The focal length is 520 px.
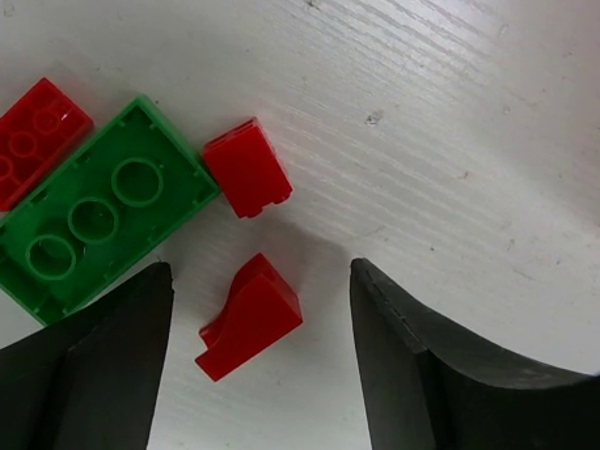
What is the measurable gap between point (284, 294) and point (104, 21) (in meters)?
0.087

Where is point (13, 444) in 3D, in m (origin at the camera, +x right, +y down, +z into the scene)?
(-0.034, 0.026, 0.061)

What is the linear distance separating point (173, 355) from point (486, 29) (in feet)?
0.432

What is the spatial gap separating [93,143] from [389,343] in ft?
0.274

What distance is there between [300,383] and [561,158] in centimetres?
10.6

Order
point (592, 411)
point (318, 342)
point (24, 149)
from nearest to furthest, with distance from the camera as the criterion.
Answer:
point (592, 411)
point (24, 149)
point (318, 342)

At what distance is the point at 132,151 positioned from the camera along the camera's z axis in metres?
0.129

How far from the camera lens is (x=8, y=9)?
12.4cm

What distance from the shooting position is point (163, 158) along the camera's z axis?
0.130 metres

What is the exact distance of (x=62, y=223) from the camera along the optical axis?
133 mm

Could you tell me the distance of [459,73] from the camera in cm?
14.2

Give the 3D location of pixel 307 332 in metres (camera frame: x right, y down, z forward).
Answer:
(0.002, 0.034, 0.165)

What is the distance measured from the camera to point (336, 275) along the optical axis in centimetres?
15.9

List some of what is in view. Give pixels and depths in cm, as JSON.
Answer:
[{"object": "red studded brick", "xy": [21, 143], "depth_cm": 12.5}, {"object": "green brick", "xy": [93, 209], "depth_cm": 13.4}, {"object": "small red sloped brick", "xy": [249, 317], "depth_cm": 14.4}]

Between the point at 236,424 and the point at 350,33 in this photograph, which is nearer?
the point at 350,33

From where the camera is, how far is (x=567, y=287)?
0.169 meters

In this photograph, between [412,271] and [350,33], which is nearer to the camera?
[350,33]

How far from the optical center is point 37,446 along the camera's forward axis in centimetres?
6.7
